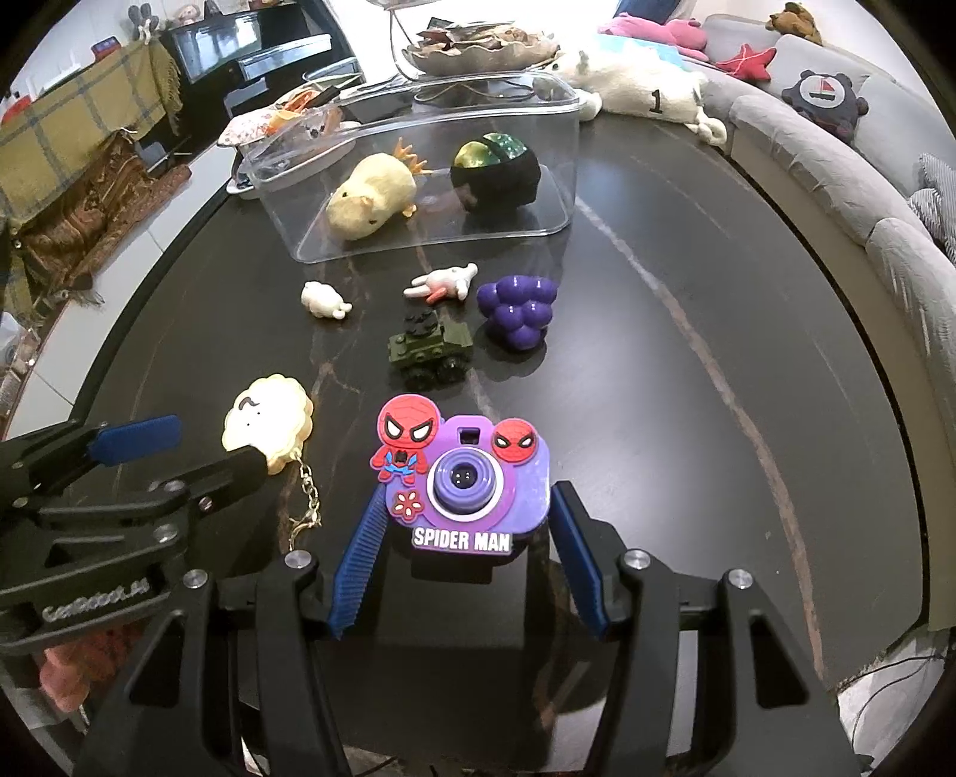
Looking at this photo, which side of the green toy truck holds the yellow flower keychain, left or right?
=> Left.
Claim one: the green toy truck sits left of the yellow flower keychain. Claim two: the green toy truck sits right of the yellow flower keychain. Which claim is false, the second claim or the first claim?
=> The first claim.
